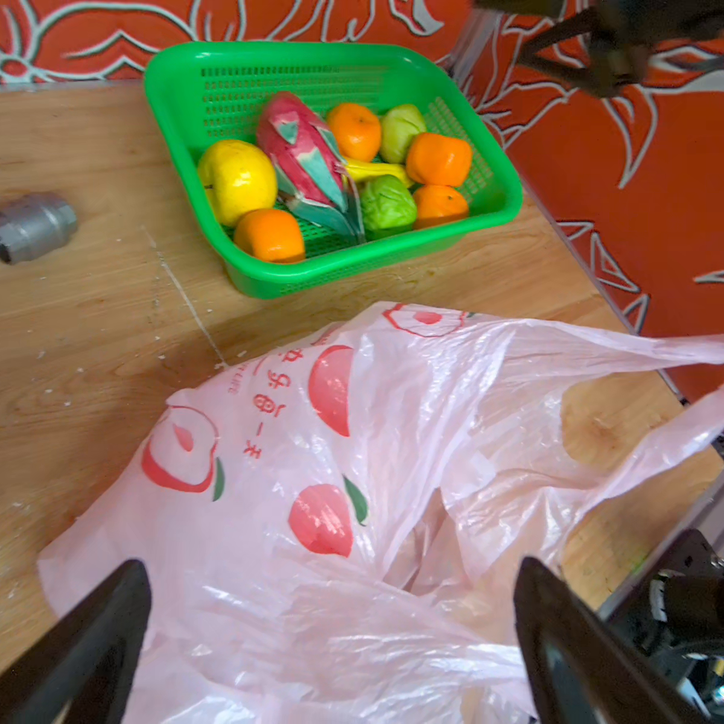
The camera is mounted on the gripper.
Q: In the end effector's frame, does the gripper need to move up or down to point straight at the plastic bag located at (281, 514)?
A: Go down.
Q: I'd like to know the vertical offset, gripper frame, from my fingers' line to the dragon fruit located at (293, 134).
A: Just 85 mm up.
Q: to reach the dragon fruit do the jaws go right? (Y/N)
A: N
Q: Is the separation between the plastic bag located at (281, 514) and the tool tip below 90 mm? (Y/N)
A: N
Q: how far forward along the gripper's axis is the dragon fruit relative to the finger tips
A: 393 mm ahead.
